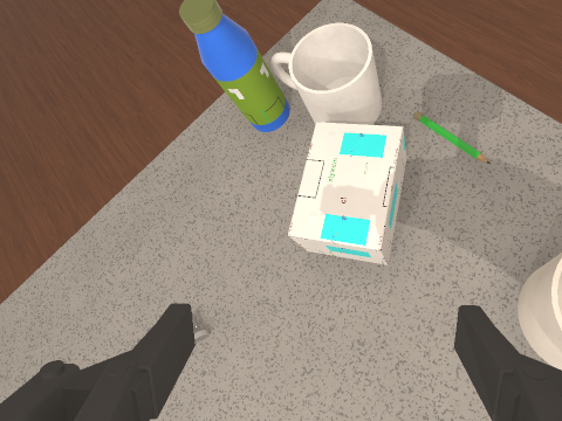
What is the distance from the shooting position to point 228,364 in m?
0.351

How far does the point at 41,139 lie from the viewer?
5.600 ft

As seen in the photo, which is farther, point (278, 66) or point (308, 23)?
point (308, 23)

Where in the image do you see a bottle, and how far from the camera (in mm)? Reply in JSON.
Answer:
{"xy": [235, 64], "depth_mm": 327}

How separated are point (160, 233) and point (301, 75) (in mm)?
224

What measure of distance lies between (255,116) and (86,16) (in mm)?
1943

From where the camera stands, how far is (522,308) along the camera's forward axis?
26.5cm

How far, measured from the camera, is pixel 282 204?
1.264 feet

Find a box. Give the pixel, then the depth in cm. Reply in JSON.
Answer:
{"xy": [350, 191], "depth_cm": 30.0}

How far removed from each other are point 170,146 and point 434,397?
378 millimetres

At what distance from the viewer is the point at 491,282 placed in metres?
0.293

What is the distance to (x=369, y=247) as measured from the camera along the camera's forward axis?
0.280 meters

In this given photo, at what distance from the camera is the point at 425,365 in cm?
29.2

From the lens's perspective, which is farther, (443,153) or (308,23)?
(308,23)

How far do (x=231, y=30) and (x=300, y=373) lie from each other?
11.52 inches

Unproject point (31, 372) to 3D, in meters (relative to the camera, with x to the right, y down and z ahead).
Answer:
(-0.261, 0.171, 0.426)

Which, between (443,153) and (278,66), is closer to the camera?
(443,153)

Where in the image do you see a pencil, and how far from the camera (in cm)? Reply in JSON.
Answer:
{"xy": [450, 137], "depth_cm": 33.8}

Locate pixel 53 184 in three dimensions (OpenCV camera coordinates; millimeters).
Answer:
(-893, -104, 1589)

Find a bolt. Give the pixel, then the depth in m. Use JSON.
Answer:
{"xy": [198, 332], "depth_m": 0.357}

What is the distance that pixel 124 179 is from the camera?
4.805ft
